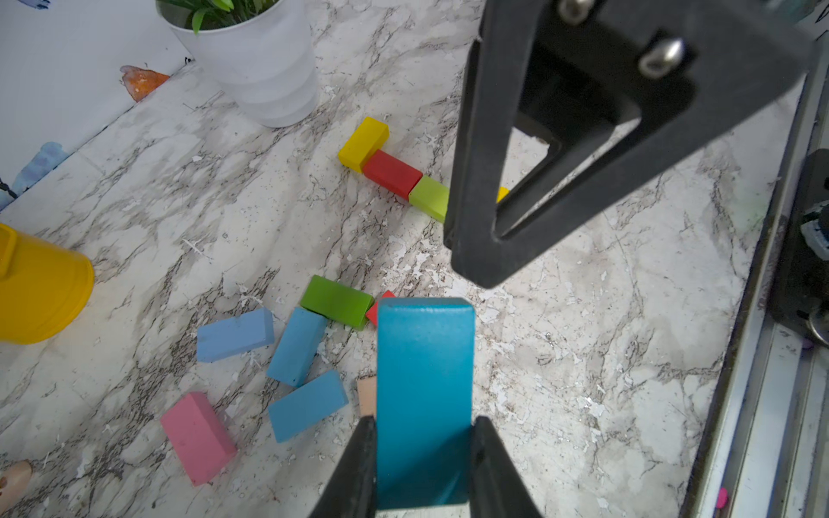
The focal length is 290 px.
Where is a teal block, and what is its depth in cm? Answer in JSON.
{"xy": [424, 394], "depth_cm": 8.1}
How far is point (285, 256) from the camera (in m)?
0.297
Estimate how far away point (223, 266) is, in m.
0.296
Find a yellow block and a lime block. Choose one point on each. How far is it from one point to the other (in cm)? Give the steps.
Yellow block: at (362, 143), depth: about 32.5 cm
Lime block: at (430, 196), depth: about 29.6 cm
Offset in the image plane: about 9.7 cm
Depth offset = 32.5 - 29.6 = 2.9 cm
Total distance = sqrt(offset in the image plane^2 + depth offset^2) = sqrt(9.7^2 + 2.9^2) = 10.1 cm
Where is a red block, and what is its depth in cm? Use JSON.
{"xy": [390, 174], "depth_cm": 30.8}
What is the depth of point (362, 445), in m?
0.078
